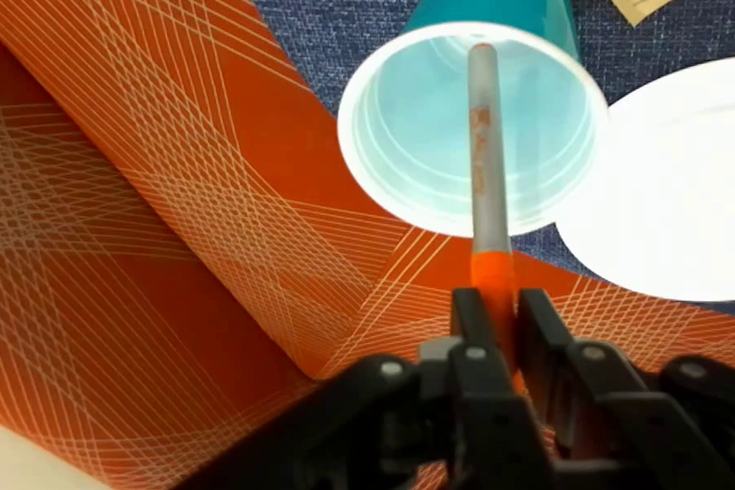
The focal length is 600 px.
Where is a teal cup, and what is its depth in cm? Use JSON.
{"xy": [499, 6], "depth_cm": 19.6}
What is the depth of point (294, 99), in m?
0.68
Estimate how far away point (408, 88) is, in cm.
25.9
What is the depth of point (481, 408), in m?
0.10
